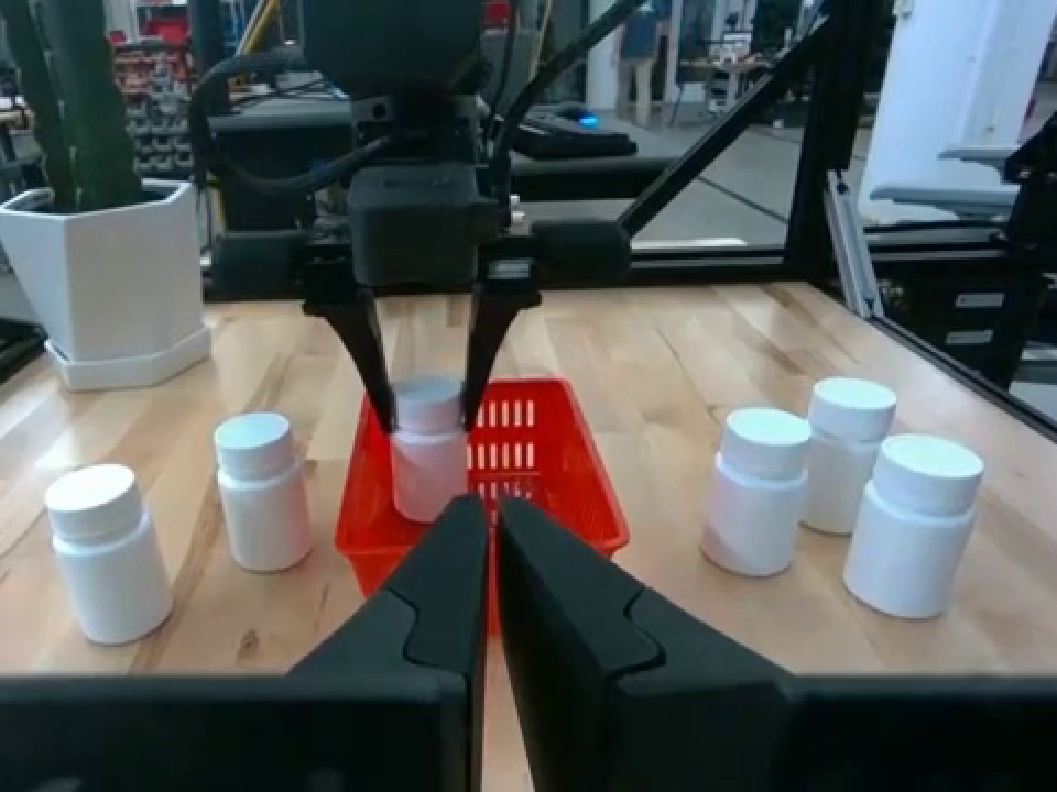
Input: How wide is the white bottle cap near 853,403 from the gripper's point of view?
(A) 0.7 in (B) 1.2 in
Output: (B)
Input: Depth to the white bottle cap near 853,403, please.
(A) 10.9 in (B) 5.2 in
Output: (A)
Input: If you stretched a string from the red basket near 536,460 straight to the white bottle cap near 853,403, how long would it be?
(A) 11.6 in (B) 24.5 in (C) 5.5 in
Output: (C)
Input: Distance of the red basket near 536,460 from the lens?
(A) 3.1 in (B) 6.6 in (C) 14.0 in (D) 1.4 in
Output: (C)
